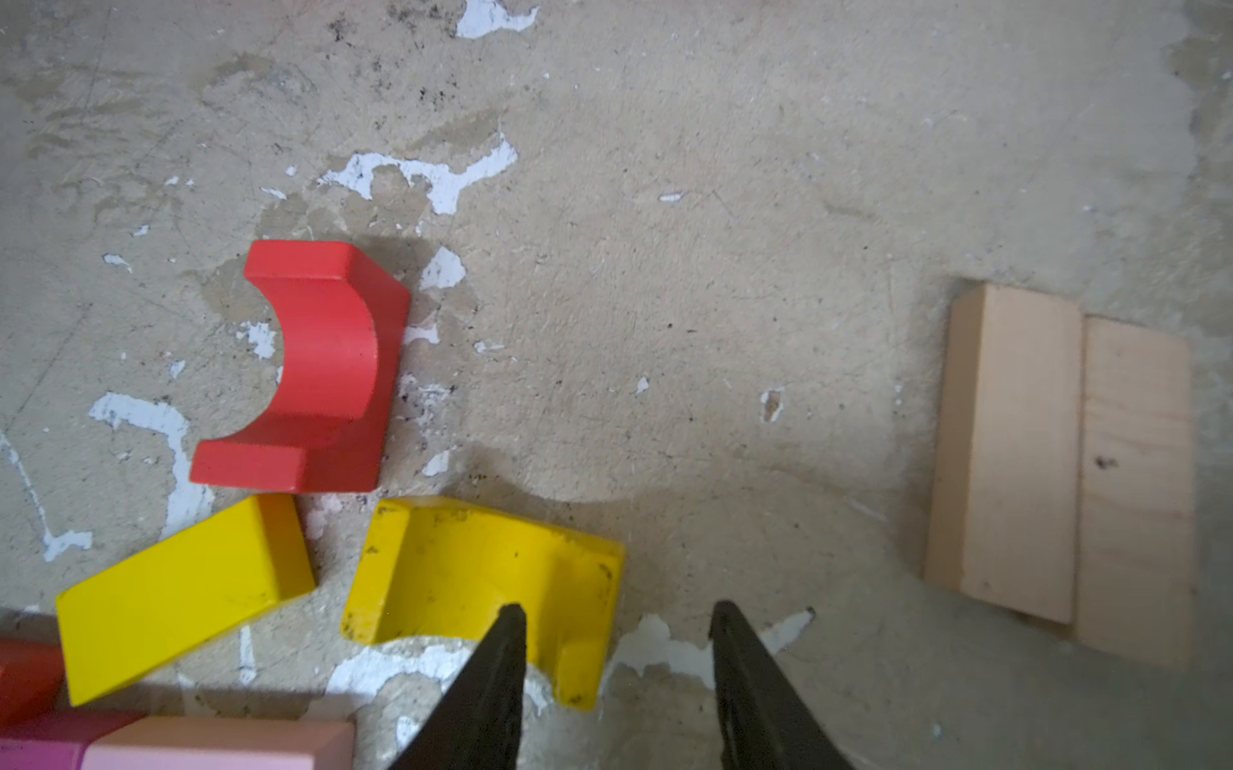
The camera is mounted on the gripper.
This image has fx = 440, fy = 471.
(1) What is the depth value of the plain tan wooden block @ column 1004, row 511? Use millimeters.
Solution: ~102 mm.
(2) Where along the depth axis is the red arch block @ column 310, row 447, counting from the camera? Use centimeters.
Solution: ~10.8 cm.
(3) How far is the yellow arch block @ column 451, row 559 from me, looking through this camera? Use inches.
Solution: ~4.3 in.
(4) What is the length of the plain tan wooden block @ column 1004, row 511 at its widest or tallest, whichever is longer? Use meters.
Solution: ~0.074 m.
